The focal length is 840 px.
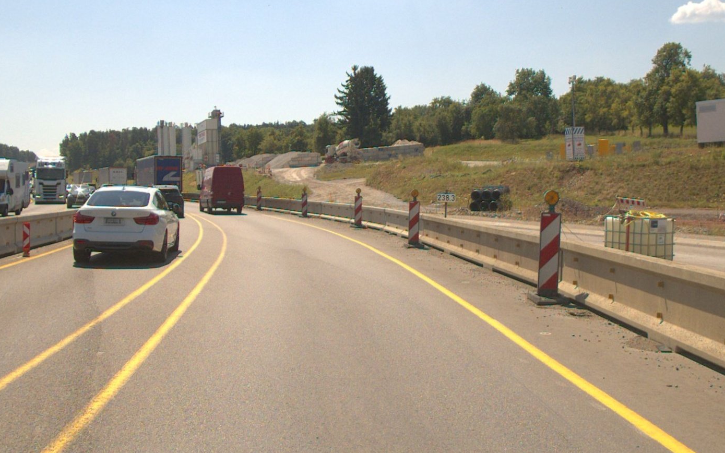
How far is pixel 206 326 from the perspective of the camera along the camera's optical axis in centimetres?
900

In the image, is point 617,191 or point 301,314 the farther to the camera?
point 617,191

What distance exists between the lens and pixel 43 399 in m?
5.89

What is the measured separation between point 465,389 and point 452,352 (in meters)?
1.54

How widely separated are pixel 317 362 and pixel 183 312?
128 inches

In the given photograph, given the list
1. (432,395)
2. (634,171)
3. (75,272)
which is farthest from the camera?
(634,171)

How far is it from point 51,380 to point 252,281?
23.2 feet

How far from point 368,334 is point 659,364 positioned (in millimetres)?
2864

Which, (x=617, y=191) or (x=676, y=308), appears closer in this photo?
(x=676, y=308)

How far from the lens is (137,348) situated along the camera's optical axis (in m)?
7.85

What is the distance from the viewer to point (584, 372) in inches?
284

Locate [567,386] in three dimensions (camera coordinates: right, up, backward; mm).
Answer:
(1587, -1185, -6679)

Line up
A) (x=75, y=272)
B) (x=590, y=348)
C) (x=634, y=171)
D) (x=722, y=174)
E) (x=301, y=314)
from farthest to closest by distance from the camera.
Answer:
(x=634, y=171), (x=722, y=174), (x=75, y=272), (x=301, y=314), (x=590, y=348)

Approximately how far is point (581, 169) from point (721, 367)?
5829cm

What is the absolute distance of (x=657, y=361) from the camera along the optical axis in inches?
303

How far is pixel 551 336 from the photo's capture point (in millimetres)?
8836

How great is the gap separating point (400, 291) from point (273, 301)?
223 centimetres

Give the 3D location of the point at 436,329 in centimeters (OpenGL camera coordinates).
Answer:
(79, -106, -924)

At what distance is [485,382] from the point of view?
22.3 ft

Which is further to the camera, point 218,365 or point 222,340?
point 222,340

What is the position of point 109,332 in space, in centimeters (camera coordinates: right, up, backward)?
(-262, -104, -869)

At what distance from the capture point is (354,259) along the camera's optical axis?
1811 cm

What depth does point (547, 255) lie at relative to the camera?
11.9 meters
